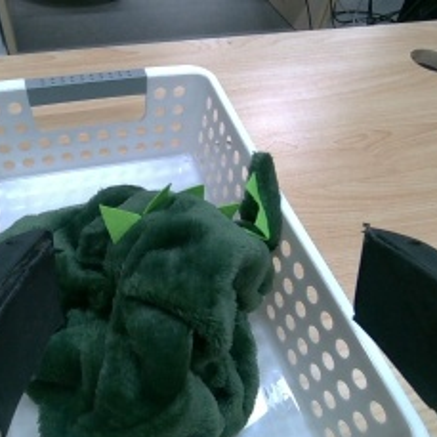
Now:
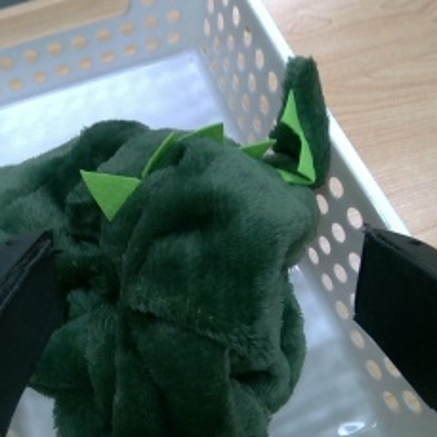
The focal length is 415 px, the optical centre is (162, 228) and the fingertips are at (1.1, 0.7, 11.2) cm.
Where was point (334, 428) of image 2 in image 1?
out of view
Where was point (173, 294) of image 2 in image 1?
[157, 283]
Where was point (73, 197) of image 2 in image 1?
[88, 229]
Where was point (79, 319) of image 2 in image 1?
[76, 327]
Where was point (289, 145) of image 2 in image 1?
[250, 212]
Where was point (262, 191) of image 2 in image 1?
[226, 226]
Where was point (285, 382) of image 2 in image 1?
[239, 403]
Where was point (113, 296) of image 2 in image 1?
[106, 310]
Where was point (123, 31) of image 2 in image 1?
[137, 132]
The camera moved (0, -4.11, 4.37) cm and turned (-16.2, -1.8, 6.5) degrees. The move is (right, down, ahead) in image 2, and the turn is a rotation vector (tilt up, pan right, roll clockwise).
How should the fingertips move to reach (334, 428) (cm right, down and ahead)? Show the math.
Match in image 1: out of view, so can't triangulate
Depth by eye ~ 18.3 cm
Right of the camera = (x - centre x) * depth / focal length = (334 - 162) * 18.3 / 415 = 7.6 cm
Down from the camera = (y - centre y) * depth / focal length = (428 - 228) * 18.3 / 415 = 8.8 cm
From the fingertips = (right, down, depth) - fingertips = (7.6, 8.8, 18.3) - (1.1, 0.7, 11.2) = (6.5, 8.1, 7.1) cm
Would closing now pinch that exact spot? no
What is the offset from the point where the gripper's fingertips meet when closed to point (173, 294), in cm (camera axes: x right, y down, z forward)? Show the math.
Match in image 1: (157, 283)
Lens distortion: small
With the camera's turn undone = (157, 283) rotated by (16.2, 1.8, -6.5) degrees = (170, 165)
Parallax in y = 165 - 294 = -129 px
Pixels from centre = 165 - 228 = -63 px
Depth = (focal length * move down - pixels from centre * move ahead) / parallax = (415 * (-4.11) - (-63) * 4.37) / (-129) = (-1705.65 - (-275.31)) / (-129) = -1430.34 / (-129) = 11.1 cm
Right of the camera = (x - centre x) * depth / focal length = (173 - 162) * 11.1 / 415 = 0.3 cm
Down from the camera = (y - centre y) * depth / focal length = (294 - 228) * 11.1 / 415 = 1.8 cm
From the fingertips = (right, down, depth) - fingertips = (0.3, 1.8, 11.1) - (1.1, 0.7, 11.2) = (-0.8, 1.1, -0.1) cm
Would closing now pinch that exact spot? maybe
